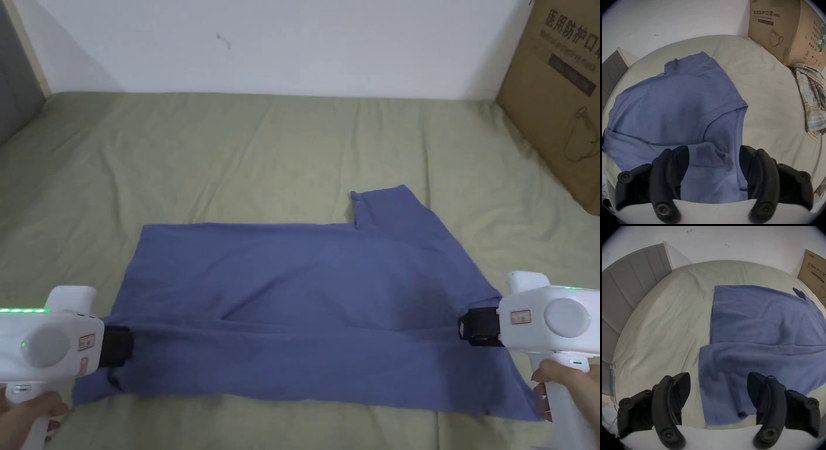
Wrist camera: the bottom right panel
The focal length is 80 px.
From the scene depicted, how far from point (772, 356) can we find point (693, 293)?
299 millimetres

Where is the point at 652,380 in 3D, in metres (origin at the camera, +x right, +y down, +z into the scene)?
(-0.135, 0.092, 0.133)

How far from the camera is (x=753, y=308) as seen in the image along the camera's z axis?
199mm

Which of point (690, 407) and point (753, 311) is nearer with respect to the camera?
point (690, 407)

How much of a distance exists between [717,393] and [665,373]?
0.356ft

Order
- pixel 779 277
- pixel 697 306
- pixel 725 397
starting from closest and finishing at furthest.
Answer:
pixel 725 397, pixel 697 306, pixel 779 277

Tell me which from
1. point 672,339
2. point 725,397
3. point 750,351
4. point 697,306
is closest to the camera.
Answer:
point 725,397

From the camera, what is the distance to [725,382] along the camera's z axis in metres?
0.12

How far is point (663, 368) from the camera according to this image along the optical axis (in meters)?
0.15

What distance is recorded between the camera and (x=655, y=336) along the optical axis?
7.43 inches

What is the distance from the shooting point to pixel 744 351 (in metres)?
0.14

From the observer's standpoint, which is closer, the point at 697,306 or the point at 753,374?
the point at 753,374

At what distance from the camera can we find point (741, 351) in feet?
0.48

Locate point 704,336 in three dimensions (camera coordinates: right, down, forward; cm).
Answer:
(-1.9, -0.2, 17.1)

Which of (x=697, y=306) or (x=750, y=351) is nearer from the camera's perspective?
(x=750, y=351)

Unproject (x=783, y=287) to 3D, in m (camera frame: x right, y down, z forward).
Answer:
(0.347, -0.259, 0.269)

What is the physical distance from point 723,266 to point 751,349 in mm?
579

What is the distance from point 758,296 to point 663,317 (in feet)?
1.01

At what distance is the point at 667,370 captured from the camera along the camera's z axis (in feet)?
0.47

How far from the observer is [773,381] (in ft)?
0.20

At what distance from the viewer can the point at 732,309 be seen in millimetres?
202

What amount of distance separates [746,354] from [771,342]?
0.219ft

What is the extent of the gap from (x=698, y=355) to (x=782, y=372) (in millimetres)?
170
